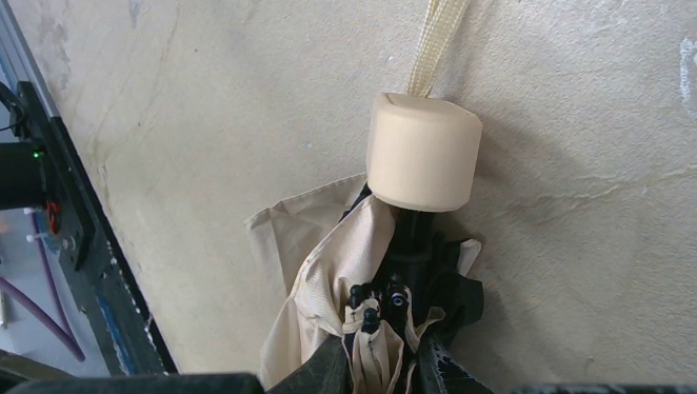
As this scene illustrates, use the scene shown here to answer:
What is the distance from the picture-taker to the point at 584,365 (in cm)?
13.0

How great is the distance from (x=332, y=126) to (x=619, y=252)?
0.120m

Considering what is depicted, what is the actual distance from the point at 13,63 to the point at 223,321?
453 mm

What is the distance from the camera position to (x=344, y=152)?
0.192 metres

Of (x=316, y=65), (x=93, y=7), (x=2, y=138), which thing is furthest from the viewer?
(x=2, y=138)

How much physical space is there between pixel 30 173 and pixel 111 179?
0.119 m

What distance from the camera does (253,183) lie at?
0.800ft

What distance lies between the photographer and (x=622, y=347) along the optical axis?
121mm

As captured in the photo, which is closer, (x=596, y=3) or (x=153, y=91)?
(x=596, y=3)

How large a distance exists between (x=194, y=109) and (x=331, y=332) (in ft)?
0.632

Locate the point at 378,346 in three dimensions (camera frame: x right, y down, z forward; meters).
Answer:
(0.008, 0.037, 0.112)

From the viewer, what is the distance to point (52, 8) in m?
0.436

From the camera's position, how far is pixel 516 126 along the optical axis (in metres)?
0.137

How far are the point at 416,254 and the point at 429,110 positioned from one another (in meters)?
0.042

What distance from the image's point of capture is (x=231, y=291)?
27.7 cm

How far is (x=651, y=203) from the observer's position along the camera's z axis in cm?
11.2

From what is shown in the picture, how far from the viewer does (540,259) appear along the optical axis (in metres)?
0.136

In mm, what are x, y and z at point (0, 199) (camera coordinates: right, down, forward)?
(-313, 3, 443)

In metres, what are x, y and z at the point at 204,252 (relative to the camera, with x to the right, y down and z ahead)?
(-0.089, 0.035, 0.294)

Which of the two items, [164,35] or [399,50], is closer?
[399,50]

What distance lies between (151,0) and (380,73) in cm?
19.6

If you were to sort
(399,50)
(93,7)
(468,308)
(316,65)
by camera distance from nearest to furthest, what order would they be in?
(468,308) → (399,50) → (316,65) → (93,7)

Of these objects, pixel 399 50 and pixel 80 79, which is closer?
pixel 399 50
